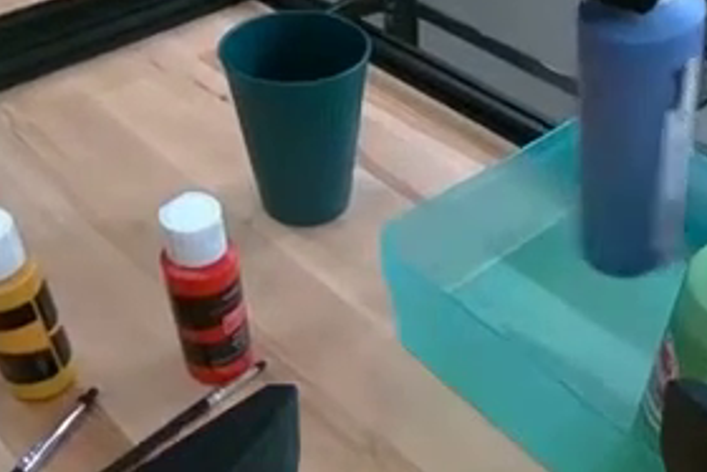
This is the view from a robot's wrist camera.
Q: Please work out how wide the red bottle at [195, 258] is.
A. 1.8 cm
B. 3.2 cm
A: B
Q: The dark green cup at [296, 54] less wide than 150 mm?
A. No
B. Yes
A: B
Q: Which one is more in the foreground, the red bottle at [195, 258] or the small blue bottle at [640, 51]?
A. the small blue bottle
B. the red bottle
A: A
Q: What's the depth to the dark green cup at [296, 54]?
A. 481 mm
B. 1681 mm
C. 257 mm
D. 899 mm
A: A
